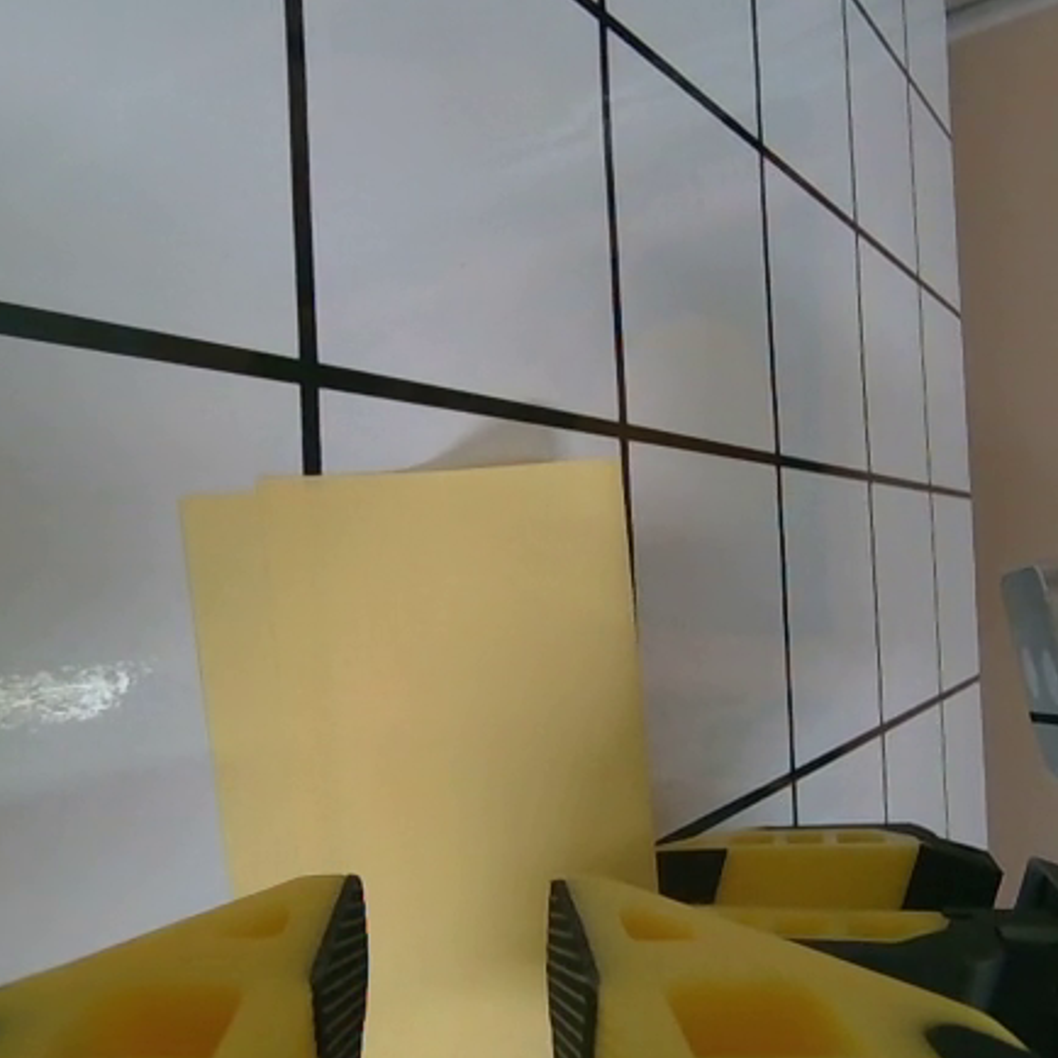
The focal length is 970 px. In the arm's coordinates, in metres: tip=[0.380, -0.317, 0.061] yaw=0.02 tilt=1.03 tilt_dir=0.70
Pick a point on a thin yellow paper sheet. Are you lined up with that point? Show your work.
Thin yellow paper sheet: at (440, 617)
Where the gripper would land, going straight down: (147, 859)
Error right in the image ≈ 0.056 m
Error up in the image ≈ 0.033 m
Image right, in the arm's axes = (cos(yaw), sin(yaw)) = (cos(0.02), sin(0.02)) = (1.000, 0.020)
Image up, in the arm's axes = (-sin(yaw), cos(yaw)) = (-0.020, 1.000)
Move = error right × image right + error up × image up = 0.056 × (1.000, 0.020) + 0.033 × (-0.020, 1.000) = (0.055, 0.034) m
Target = tip + move = (0.380, -0.317) + (0.055, 0.034) = (0.435, -0.283) m
Length of the move = √(0.055² + 0.034²) = 0.065 m
Lined up (within 0.02 m)? 0.065 ≥ 0.02, so no
